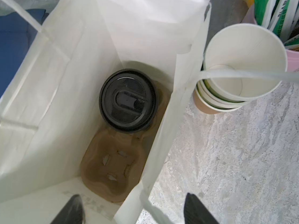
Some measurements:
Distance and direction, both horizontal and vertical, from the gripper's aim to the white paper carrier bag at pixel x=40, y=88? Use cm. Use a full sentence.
Lining the jaws up with the white paper carrier bag at pixel x=40, y=88 requires a translation of 8.1 cm left and 2.4 cm up.
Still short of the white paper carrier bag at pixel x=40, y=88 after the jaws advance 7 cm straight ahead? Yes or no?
yes
